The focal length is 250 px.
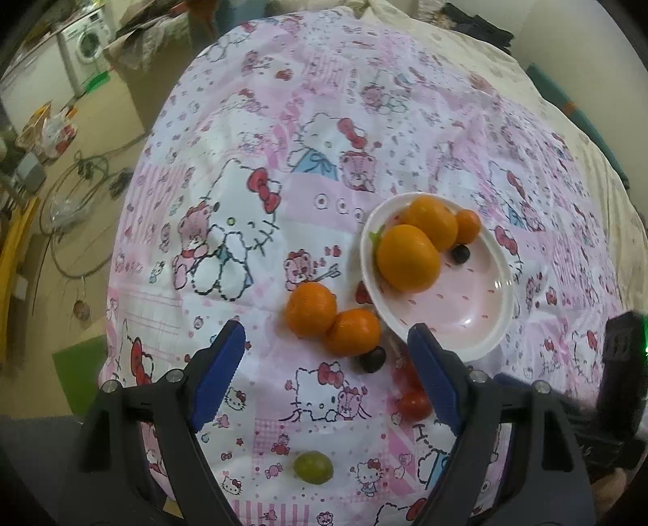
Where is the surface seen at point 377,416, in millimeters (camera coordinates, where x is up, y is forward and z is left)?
(-139, 187, -46)

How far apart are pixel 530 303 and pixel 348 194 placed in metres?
0.30

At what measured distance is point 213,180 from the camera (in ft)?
0.72

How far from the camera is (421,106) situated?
1.237 ft

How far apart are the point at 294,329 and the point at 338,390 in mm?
66

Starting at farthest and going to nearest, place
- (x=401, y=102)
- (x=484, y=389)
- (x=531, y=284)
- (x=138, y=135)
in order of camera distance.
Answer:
(x=138, y=135), (x=401, y=102), (x=531, y=284), (x=484, y=389)

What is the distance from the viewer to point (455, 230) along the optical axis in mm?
237

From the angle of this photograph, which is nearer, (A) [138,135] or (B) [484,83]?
(B) [484,83]

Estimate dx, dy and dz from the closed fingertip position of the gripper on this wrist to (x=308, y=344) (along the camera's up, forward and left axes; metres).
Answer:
(-0.036, 0.070, 0.015)

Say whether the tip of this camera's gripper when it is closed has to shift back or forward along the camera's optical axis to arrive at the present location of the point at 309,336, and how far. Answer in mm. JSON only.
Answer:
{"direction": "forward", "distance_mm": 56}

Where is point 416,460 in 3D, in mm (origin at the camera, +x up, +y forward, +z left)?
(-186, 164, -84)

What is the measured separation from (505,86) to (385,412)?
1.18 meters

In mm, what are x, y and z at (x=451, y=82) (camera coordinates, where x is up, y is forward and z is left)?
(461, 464, -326)

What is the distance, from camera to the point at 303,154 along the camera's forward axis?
0.27m

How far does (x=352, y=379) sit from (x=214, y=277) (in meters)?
0.14

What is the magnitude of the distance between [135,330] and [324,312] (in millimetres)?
176

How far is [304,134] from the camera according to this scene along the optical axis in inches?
11.06

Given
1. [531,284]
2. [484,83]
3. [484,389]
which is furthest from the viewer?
[484,83]

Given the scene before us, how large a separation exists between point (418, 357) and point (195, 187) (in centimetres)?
24.1

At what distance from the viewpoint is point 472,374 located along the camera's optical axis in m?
0.07

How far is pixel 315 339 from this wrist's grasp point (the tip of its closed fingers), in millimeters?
81

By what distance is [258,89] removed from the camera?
0.29 m

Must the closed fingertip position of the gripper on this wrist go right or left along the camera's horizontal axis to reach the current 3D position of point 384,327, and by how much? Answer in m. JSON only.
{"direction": "right", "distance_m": 0.055}

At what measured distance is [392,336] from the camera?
0.718 ft

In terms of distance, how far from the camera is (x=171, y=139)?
0.25 meters

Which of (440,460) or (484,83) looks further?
(484,83)

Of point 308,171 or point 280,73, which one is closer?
point 308,171
